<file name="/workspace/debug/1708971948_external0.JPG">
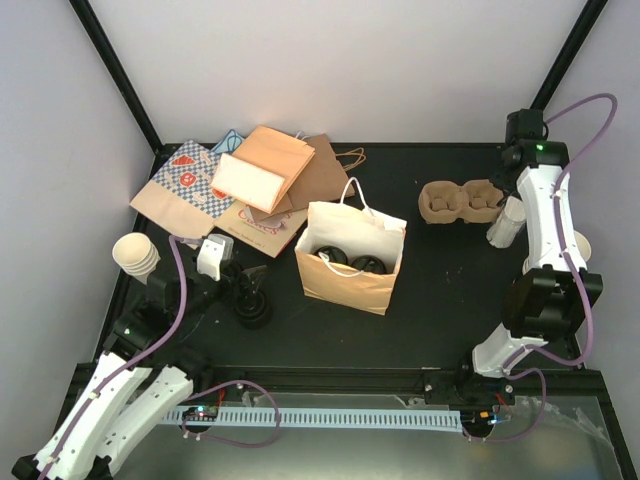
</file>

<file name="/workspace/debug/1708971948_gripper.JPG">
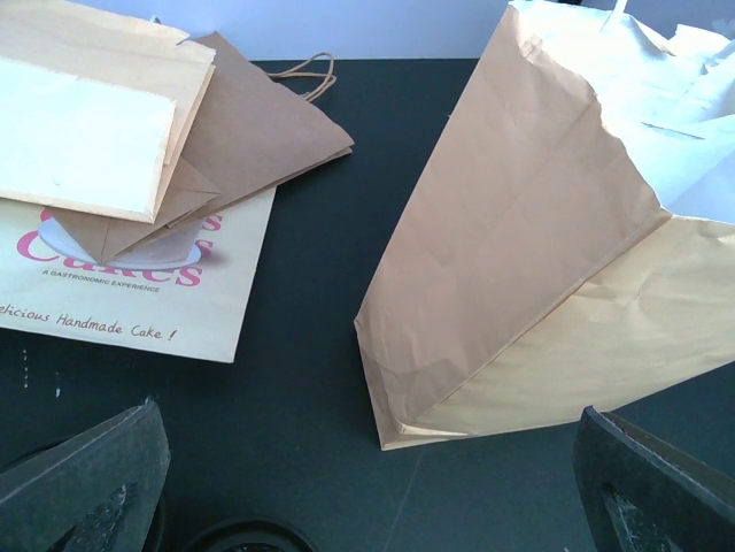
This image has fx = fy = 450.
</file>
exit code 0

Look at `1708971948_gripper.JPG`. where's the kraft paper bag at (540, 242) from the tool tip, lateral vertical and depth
Right by 6.3cm, then up by 1.1cm, then forward by 8.8cm.

